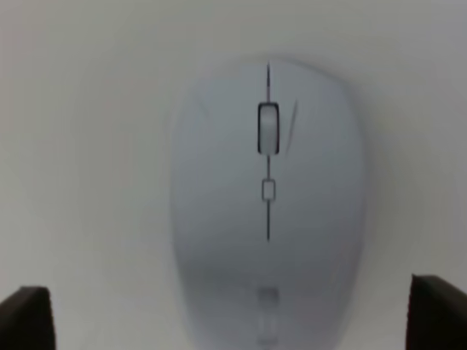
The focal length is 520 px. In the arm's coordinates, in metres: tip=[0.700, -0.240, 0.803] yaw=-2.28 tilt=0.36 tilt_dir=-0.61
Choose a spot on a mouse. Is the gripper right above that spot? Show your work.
Mouse: pixel (268, 226)
Where the gripper would land: (223, 259)
Gap right in the image ≈ 0.016 m
Gap up in the image ≈ 0.011 m
Image right, in the arm's axes = (cos(yaw), sin(yaw)) = (cos(-2.28), sin(-2.28)) = (-0.651, -0.759)
Image up, in the arm's axes = (-sin(yaw), cos(yaw)) = (0.759, -0.651)
Move = gap right × image right + gap up × image up = 0.016 × (-0.651, -0.759) + 0.011 × (0.759, -0.651) = (-0.002, -0.019) m
New position = tip + move = (0.700, -0.240) + (-0.002, -0.019) = (0.698, -0.259) m
Distance to move = √((-0.002)² + (-0.019)²) = 0.019 m
Lined up (within 0.02 m)? 0.019 < 0.02, so yes
